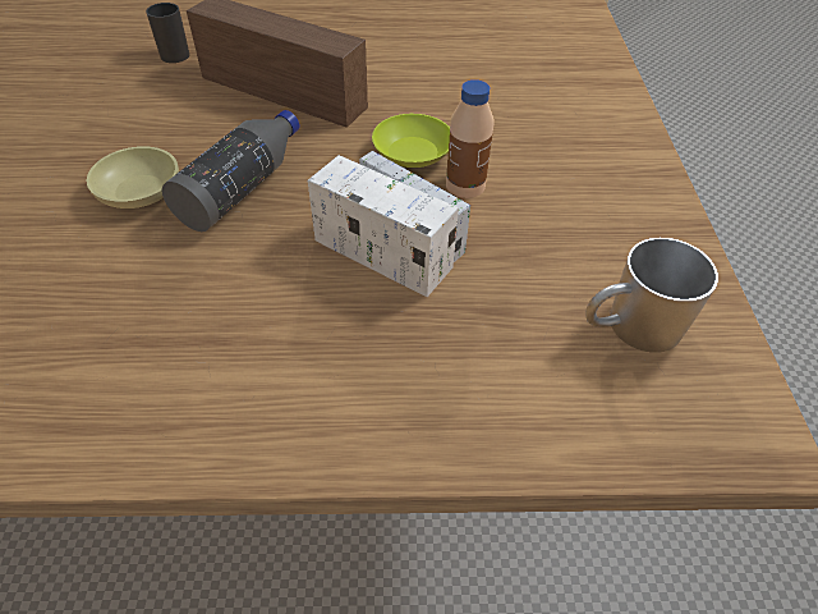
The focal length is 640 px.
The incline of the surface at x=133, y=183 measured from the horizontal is 1°.
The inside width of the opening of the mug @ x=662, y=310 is 8 cm.
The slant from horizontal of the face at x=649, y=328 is 87°.
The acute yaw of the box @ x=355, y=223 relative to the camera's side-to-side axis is 34°.
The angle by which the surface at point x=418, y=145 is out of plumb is 90°.
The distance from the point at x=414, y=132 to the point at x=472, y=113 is 16 cm.
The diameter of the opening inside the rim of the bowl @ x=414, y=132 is 10 cm.
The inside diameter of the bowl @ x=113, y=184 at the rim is 10 cm.
